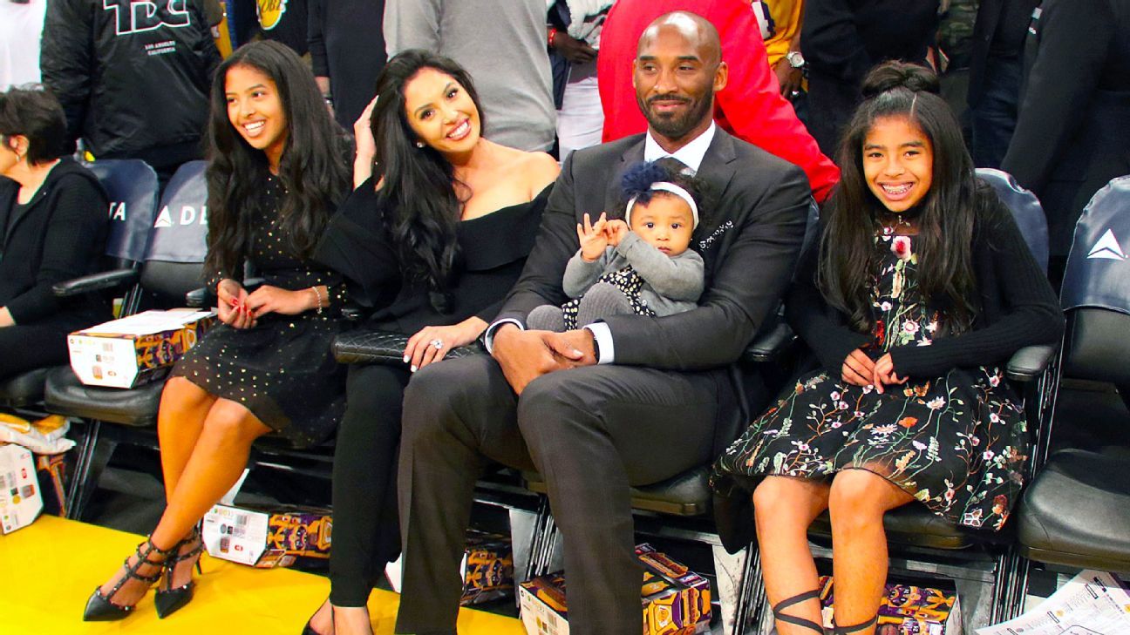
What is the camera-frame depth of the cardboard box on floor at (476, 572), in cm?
290.6
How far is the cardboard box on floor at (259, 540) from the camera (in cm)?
316.4
